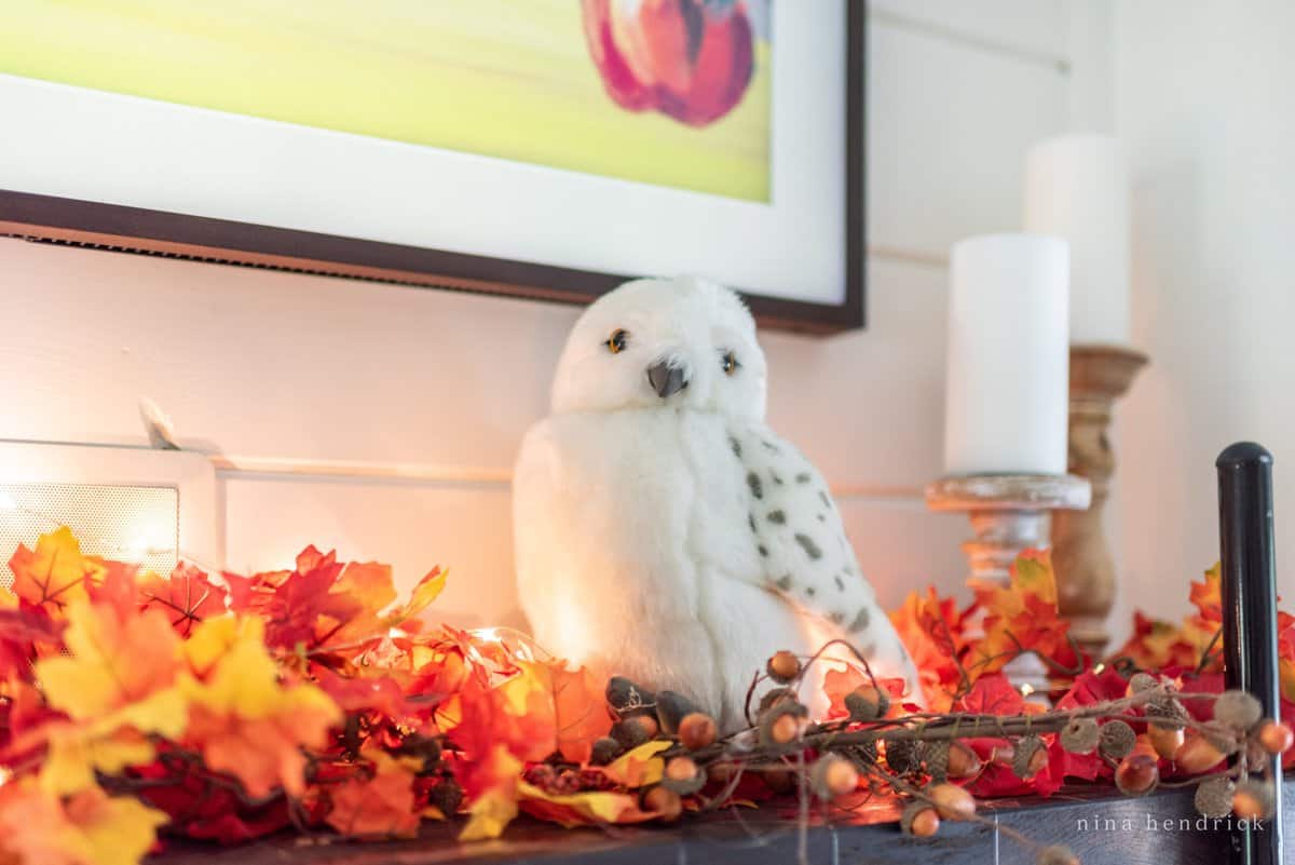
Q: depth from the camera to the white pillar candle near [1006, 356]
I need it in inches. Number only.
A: 45.1
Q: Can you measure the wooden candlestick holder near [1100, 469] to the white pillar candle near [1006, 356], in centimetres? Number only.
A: 16.3
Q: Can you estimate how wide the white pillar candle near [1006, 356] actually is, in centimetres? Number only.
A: 8.1
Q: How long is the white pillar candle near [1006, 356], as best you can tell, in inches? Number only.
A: 6.4
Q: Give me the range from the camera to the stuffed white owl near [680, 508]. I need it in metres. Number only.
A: 0.922
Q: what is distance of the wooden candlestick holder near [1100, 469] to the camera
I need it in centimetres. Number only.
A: 125.4
